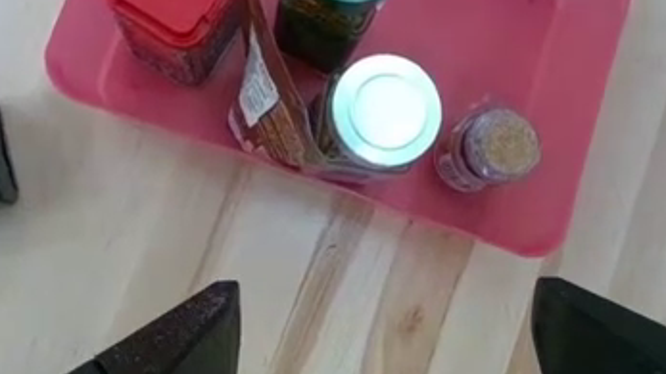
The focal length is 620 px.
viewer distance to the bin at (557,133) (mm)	340
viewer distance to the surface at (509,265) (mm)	364
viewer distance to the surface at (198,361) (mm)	81
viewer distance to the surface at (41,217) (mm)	323
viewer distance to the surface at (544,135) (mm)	352
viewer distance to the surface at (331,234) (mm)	347
